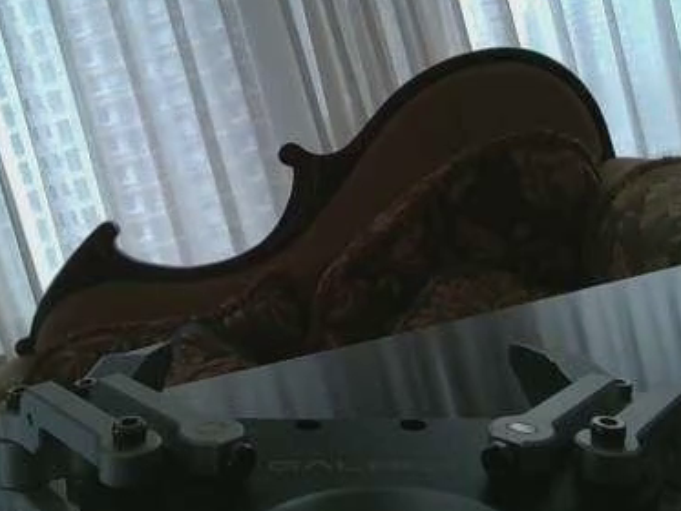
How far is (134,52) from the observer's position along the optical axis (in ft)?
7.859

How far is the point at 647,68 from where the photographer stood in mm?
2398

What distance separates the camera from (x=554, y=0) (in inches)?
93.27

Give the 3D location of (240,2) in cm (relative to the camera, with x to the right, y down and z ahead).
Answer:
(-34.2, -86.7, 236.6)

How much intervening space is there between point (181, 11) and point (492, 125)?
120.8cm

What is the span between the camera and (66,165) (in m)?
2.476

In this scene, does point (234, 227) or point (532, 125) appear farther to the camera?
point (234, 227)

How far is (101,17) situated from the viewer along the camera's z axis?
2373 mm

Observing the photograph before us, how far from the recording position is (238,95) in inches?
95.46

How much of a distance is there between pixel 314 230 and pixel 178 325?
0.431m

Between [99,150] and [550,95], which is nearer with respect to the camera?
[550,95]

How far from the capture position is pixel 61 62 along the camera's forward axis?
2405 mm

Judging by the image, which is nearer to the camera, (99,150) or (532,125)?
(532,125)

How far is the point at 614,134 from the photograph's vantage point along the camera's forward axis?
8.003 feet

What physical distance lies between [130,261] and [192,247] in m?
0.589

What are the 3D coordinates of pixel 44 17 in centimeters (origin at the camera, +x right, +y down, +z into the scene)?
(-102.9, -83.0, 237.5)

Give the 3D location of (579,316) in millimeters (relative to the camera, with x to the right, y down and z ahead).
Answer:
(200, 50, 615)

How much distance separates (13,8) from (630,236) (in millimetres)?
2121

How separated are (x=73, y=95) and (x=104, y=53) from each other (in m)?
0.185

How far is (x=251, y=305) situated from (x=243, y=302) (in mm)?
26

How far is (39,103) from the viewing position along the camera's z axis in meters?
2.433
